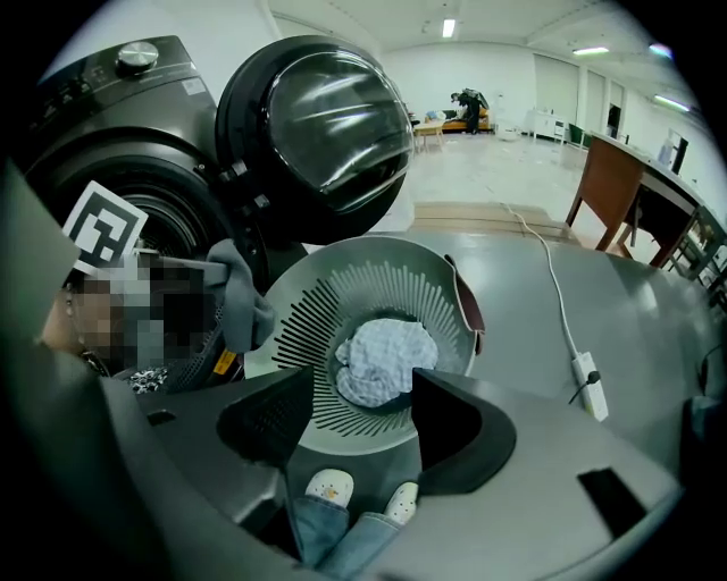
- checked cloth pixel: (381, 358)
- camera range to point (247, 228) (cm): 28.2
